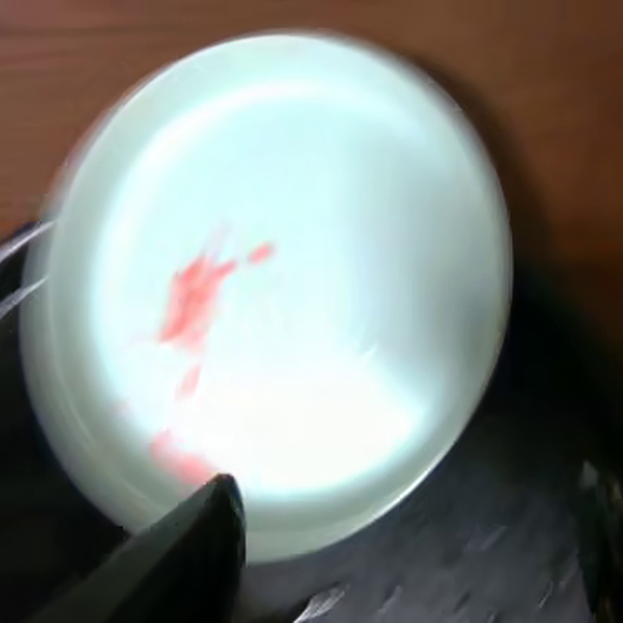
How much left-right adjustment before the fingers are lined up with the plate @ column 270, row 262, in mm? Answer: Just about 49 mm to the left.
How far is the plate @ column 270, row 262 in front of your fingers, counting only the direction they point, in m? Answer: Estimated 0.14 m.
